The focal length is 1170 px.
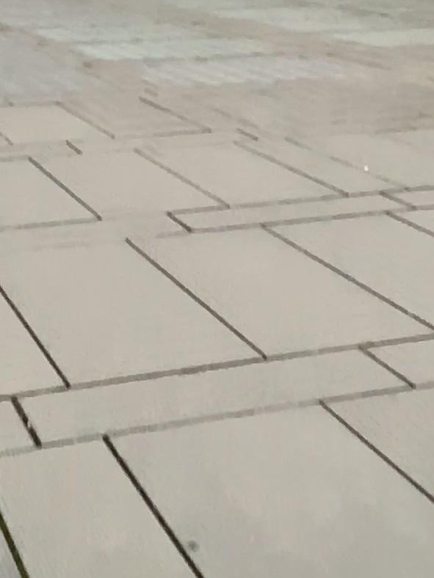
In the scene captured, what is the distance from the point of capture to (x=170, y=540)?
3.11 metres

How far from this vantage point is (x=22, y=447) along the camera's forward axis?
3.63 metres

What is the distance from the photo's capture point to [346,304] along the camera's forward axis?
500 cm

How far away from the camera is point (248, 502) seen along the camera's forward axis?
10.9 feet

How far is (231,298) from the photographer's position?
5.01 meters

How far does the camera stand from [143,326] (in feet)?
15.3

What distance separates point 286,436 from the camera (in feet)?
12.2

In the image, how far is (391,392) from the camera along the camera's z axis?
406cm
